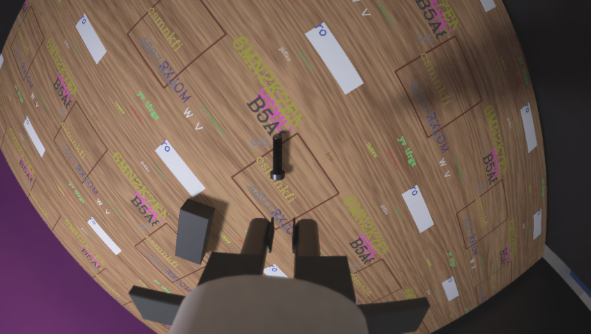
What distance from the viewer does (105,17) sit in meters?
0.206

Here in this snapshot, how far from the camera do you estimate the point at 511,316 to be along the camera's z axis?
32.9 centimetres

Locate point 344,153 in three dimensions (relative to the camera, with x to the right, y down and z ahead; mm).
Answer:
(52, -14, 267)

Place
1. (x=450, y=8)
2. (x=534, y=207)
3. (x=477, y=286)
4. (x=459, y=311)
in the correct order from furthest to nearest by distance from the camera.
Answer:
(x=459, y=311), (x=477, y=286), (x=534, y=207), (x=450, y=8)

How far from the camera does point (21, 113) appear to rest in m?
0.241

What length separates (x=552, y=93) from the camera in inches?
8.52

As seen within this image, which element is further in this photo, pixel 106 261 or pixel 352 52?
pixel 106 261

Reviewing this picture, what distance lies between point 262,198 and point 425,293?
0.319 meters

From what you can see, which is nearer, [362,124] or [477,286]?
[362,124]

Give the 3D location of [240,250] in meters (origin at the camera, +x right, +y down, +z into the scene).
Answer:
(-0.072, 0.108, 0.316)

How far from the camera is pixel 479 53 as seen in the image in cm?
22.0

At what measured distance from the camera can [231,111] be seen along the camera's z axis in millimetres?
251

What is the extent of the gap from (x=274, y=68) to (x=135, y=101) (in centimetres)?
16.3

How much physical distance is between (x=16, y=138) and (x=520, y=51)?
2.591 feet

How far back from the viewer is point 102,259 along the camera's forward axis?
1.110 feet

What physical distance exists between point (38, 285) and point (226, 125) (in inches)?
24.79

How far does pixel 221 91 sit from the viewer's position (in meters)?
0.244
